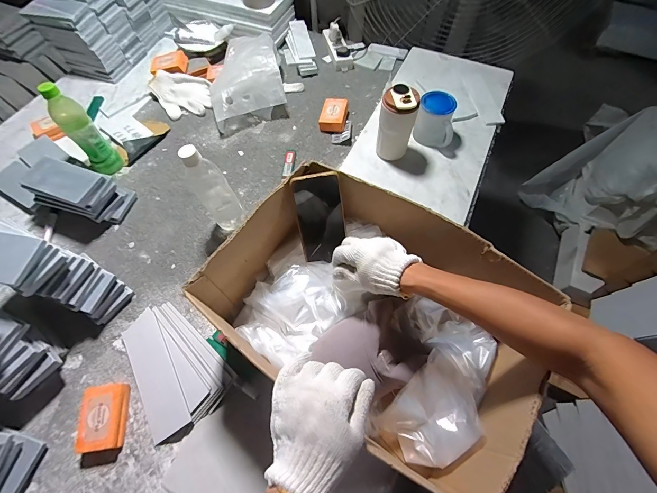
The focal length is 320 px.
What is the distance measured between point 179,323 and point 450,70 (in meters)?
0.959

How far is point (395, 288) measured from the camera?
42.0 cm

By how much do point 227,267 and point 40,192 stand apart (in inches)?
19.56

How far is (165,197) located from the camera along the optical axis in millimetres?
743

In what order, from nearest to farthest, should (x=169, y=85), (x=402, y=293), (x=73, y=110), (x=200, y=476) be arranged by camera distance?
1. (x=402, y=293)
2. (x=200, y=476)
3. (x=73, y=110)
4. (x=169, y=85)

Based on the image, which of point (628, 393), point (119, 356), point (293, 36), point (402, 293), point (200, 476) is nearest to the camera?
point (628, 393)

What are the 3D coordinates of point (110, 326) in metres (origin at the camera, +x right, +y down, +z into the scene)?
(-0.420, 0.154, 0.608)

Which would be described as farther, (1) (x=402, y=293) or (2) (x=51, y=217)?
(2) (x=51, y=217)

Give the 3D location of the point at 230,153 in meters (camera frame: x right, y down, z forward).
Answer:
(-0.247, -0.235, 0.798)

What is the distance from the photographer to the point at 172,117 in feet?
2.832

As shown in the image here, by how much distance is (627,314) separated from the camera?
3.482 feet

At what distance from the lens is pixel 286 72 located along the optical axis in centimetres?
95.4

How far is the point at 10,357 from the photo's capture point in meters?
0.484

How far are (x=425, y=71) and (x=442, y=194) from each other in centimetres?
43.8

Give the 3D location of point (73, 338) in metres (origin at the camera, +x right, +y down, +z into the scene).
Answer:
(-0.488, 0.177, 0.604)

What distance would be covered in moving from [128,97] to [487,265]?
3.336ft

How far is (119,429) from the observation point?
509 millimetres

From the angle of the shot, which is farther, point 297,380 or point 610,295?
point 610,295

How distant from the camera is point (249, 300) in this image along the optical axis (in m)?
0.535

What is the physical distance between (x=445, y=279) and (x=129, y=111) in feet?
3.044

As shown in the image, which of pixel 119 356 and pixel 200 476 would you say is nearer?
pixel 200 476

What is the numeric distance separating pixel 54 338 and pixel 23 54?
70.58 inches

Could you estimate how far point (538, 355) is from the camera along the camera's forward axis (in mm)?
320
